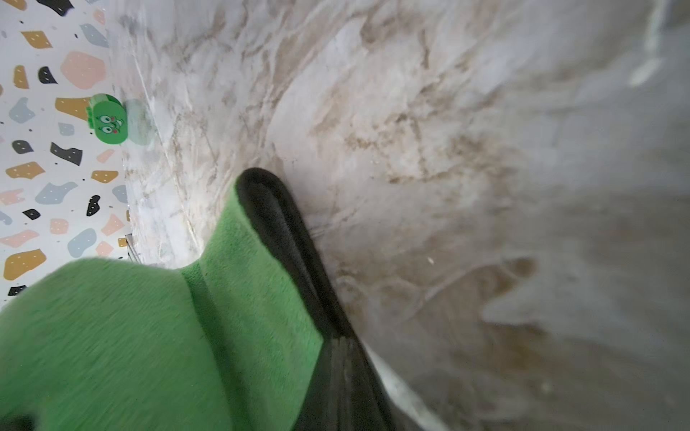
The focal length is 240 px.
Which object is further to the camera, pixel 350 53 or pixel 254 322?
pixel 254 322

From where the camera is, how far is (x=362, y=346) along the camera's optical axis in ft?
0.340

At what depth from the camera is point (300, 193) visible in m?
0.118

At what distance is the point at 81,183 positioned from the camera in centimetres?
47.7

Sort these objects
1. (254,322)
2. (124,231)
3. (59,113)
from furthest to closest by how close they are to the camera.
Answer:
1. (124,231)
2. (59,113)
3. (254,322)

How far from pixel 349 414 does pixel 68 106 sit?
0.661 meters

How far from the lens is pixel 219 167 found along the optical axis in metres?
0.177

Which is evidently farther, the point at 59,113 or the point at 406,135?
the point at 59,113

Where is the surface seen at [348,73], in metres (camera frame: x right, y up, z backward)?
(0.003, 0.049, -0.091)

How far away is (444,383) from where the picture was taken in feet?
0.266

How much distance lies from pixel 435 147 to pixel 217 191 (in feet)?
0.537

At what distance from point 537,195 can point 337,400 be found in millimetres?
71

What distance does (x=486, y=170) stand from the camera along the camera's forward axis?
0.214ft

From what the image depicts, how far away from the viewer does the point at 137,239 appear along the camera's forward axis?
0.462m

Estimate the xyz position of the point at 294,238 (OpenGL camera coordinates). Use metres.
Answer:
(-0.020, -0.010, -0.108)

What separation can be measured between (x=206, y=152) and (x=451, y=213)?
0.185 metres

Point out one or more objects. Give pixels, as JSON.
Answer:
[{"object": "green dishcloth", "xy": [150, 336]}]

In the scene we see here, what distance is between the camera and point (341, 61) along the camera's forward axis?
9.2 centimetres
